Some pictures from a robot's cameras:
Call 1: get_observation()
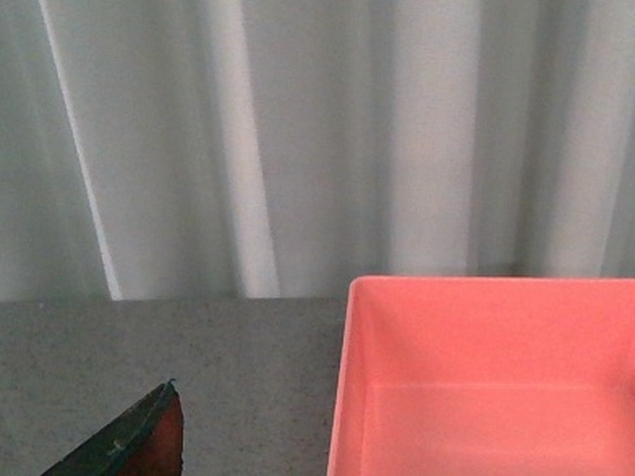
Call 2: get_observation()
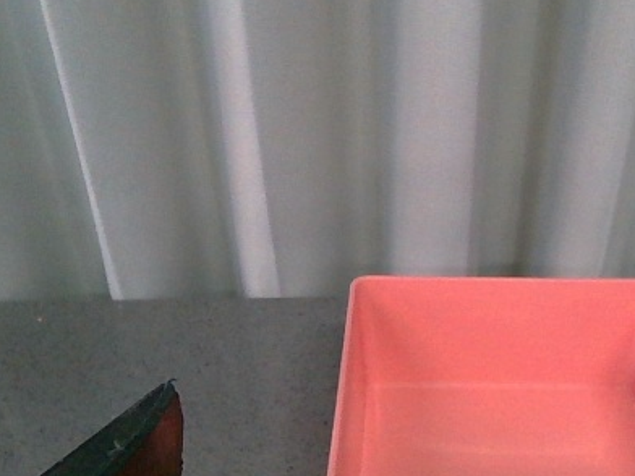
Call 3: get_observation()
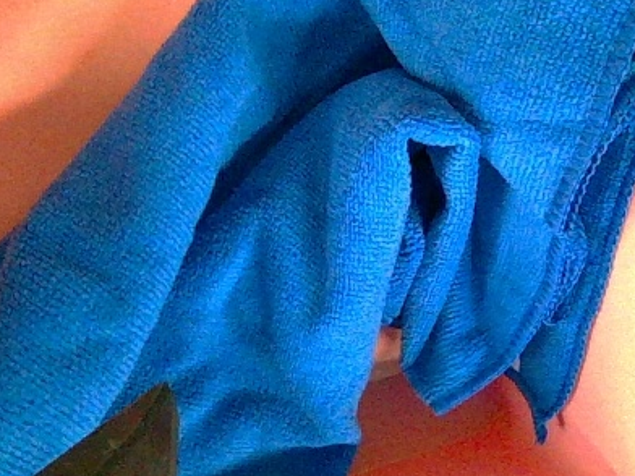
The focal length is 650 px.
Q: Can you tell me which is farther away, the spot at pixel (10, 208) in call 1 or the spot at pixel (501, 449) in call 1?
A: the spot at pixel (10, 208) in call 1
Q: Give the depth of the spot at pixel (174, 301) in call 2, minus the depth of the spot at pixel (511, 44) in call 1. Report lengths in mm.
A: 117 mm
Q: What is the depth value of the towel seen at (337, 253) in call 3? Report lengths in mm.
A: 187 mm
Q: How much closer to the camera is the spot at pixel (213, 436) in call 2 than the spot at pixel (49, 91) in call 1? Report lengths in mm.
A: 115 mm
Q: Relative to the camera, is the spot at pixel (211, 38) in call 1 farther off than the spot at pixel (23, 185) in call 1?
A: no
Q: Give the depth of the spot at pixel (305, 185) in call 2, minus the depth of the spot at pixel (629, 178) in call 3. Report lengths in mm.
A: 454 mm
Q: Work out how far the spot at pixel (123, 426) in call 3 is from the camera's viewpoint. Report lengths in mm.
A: 88 mm
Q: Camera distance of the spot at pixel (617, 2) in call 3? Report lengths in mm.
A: 157 mm
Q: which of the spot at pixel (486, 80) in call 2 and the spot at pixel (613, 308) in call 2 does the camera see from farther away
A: the spot at pixel (486, 80) in call 2
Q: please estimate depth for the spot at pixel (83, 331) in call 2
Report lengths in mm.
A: 639 mm
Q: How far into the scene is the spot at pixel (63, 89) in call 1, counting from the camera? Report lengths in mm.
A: 581 mm
